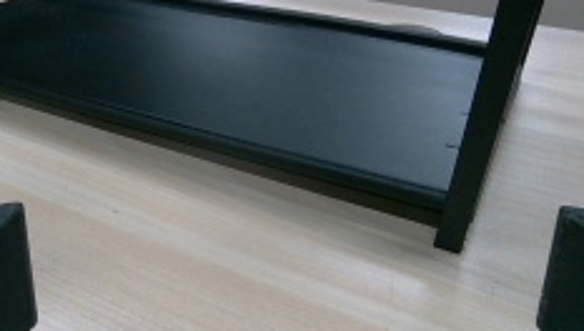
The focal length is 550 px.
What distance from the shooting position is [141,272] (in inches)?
9.52

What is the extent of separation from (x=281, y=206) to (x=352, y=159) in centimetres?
5.3

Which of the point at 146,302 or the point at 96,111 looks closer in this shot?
the point at 146,302

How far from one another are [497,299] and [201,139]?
185mm

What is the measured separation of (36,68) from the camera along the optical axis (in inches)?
16.24

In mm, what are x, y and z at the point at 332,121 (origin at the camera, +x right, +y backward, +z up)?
(25, -361, 28)

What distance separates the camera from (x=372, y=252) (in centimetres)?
26.9

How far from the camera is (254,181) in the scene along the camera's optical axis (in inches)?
12.39

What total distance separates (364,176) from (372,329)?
0.099 metres

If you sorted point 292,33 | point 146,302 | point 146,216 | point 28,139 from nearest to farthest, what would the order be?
point 146,302 → point 146,216 → point 28,139 → point 292,33

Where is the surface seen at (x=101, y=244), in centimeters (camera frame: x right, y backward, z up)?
(-9.3, -25.7, -3.9)

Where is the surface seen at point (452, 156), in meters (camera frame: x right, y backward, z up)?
(0.092, -0.330, 0.005)

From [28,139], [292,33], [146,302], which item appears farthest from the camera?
[292,33]

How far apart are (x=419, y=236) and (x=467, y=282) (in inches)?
1.36

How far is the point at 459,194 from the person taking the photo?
0.264 m

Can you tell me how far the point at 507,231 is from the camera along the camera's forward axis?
0.965 ft

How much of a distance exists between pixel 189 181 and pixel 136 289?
3.56 inches

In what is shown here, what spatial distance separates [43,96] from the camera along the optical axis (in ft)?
1.227

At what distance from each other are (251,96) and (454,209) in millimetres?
175

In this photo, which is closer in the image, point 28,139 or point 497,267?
point 497,267

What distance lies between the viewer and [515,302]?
24.7 centimetres

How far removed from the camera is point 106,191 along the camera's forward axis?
0.969ft

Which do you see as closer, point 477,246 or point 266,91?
point 477,246
